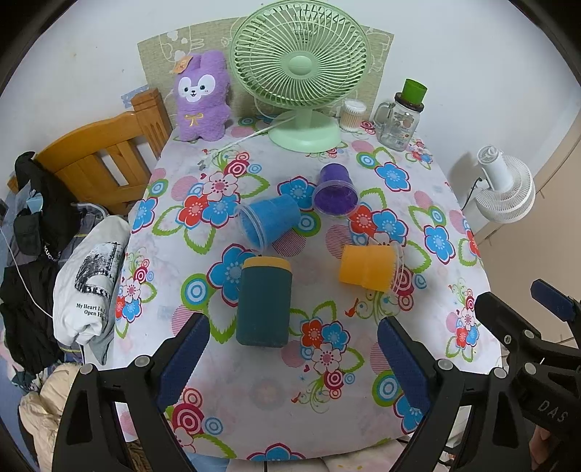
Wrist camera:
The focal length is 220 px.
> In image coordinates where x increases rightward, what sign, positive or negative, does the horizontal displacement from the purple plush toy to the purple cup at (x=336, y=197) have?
Positive.
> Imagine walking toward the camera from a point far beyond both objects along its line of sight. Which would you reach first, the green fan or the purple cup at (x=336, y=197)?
The purple cup.
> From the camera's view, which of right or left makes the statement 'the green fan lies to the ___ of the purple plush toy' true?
Right.
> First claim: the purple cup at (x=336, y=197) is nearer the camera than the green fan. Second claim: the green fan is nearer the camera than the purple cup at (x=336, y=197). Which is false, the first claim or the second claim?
The first claim.
